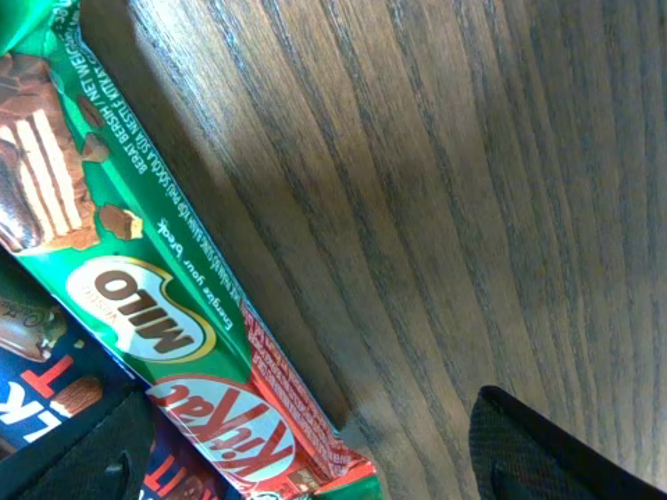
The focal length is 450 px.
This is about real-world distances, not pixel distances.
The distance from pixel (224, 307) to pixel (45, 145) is 0.04 meters.
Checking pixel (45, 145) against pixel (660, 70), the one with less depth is pixel (45, 145).
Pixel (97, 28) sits 0.07 meters from the camera.
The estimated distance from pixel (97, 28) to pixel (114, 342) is 0.05 meters.
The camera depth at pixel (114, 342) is 0.08 meters.
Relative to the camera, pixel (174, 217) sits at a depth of 0.08 meters.
